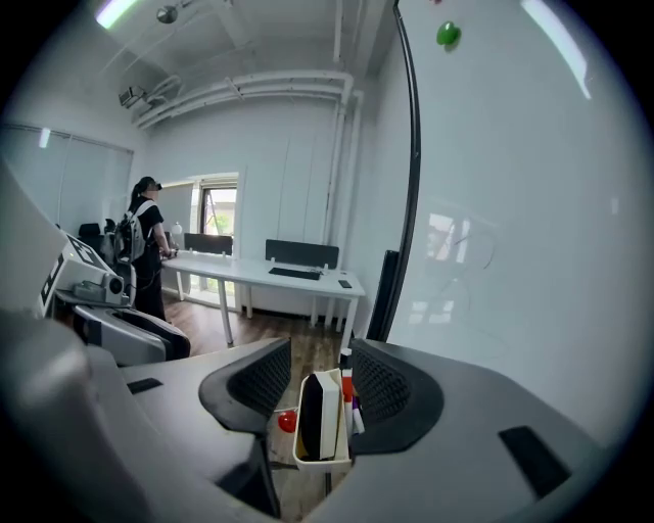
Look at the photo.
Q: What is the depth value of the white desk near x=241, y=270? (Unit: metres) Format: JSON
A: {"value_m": 1.29}
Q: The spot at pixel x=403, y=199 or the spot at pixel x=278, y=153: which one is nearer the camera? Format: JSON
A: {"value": "spot at pixel x=403, y=199"}
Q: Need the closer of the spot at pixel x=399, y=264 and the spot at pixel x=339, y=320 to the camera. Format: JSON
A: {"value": "spot at pixel x=399, y=264"}
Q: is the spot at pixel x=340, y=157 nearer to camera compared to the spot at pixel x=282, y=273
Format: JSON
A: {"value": false}
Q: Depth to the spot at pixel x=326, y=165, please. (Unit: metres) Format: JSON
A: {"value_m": 1.56}
